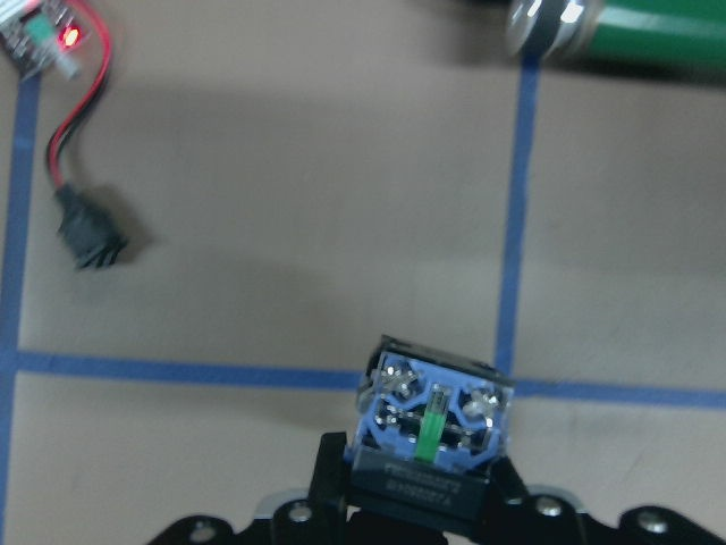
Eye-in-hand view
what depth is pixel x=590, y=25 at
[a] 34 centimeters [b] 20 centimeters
b
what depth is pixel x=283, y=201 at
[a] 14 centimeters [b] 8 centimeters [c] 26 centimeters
c
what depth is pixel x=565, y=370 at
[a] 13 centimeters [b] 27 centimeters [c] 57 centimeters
b
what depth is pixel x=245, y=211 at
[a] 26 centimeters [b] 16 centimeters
a
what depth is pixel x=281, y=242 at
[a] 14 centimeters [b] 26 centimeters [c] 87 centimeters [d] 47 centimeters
b
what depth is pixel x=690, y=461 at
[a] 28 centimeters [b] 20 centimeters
a
